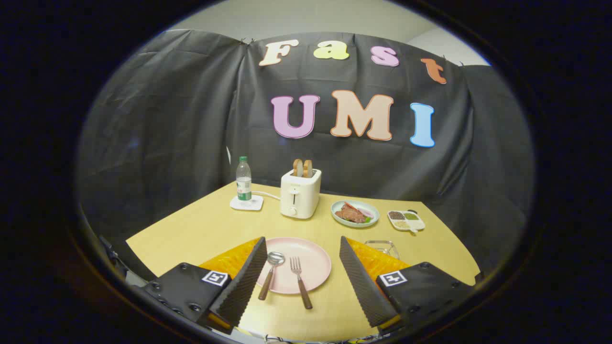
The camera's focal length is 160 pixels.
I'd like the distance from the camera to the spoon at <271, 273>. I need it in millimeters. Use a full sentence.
From the look of it, the spoon at <271, 273> is 286 millimetres from the camera.
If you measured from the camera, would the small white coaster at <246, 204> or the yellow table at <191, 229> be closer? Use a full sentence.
Between the yellow table at <191, 229> and the small white coaster at <246, 204>, the nearer to the camera turns out to be the yellow table.
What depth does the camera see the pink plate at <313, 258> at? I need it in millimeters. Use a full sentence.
The pink plate at <313, 258> appears at a camera distance of 363 millimetres.
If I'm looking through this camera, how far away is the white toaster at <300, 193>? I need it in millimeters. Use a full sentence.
The depth of the white toaster at <300, 193> is 525 millimetres.
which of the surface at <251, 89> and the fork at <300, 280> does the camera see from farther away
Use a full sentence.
For the surface at <251, 89> versus the fork at <300, 280>, the deeper object is the surface at <251, 89>.
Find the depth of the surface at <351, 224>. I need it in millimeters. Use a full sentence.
The distance from the camera to the surface at <351, 224> is 531 millimetres.
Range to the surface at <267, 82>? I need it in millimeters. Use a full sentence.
The surface at <267, 82> appears at a camera distance of 780 millimetres.
